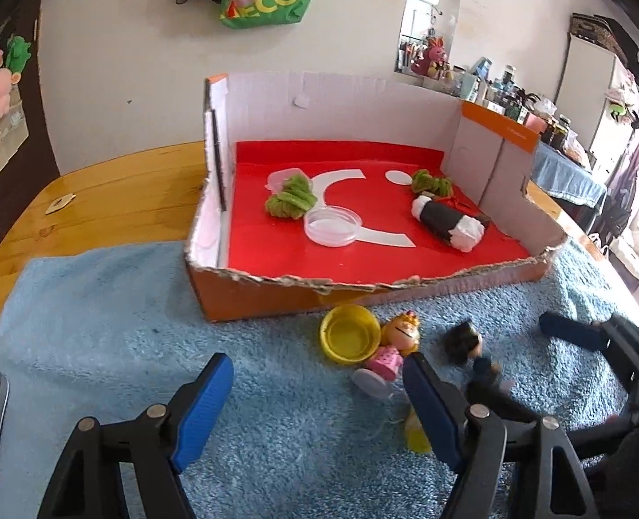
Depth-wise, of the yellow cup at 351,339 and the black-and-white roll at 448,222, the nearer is the yellow cup.
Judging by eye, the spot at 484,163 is 10.1 inches from the camera.
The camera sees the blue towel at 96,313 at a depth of 5.2 inches.
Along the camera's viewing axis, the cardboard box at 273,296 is 4.8 inches out.
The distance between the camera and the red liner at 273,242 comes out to 7.4 inches.
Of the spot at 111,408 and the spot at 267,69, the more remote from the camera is the spot at 267,69.
